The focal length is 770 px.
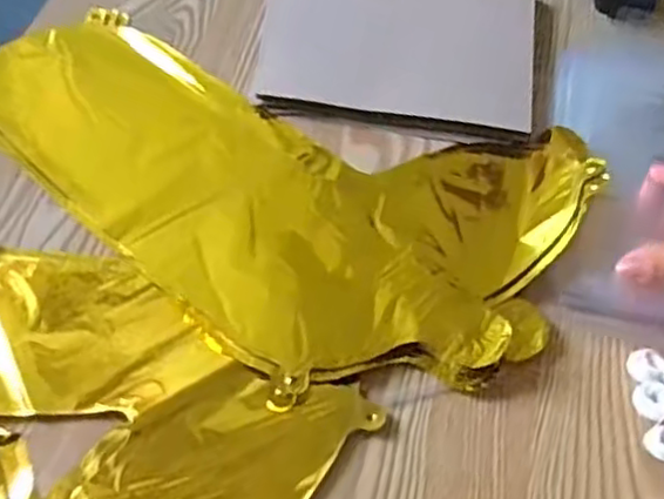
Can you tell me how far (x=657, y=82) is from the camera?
1.863 ft

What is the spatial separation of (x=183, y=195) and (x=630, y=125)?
1.040ft

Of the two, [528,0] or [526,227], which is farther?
[528,0]

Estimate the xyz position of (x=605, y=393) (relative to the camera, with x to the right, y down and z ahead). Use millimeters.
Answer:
(156, 82, 423)

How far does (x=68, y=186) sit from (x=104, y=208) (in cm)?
3.1

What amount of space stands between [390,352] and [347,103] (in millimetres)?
214

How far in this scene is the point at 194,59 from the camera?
1.964ft

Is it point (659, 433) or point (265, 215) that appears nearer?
point (659, 433)

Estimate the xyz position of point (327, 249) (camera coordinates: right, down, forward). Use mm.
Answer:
(-1, 1, 472)

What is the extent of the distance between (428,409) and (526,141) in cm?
21.6

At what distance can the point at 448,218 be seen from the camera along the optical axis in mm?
492

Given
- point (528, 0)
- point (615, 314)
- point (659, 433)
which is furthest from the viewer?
point (528, 0)

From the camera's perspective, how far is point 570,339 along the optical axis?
44.3 centimetres

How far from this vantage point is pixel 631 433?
0.408 meters

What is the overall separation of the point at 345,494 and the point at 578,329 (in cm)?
17.1

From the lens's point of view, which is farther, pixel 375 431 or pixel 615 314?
pixel 615 314

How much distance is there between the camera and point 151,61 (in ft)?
1.917

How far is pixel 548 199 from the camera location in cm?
49.1

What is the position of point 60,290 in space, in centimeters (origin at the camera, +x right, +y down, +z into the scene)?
(-15.4, 2.4, 45.4)

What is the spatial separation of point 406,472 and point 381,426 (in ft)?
0.091

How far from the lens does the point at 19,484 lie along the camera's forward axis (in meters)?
0.391

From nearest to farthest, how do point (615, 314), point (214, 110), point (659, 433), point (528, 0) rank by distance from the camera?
1. point (659, 433)
2. point (615, 314)
3. point (214, 110)
4. point (528, 0)

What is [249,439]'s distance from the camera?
1.316 ft
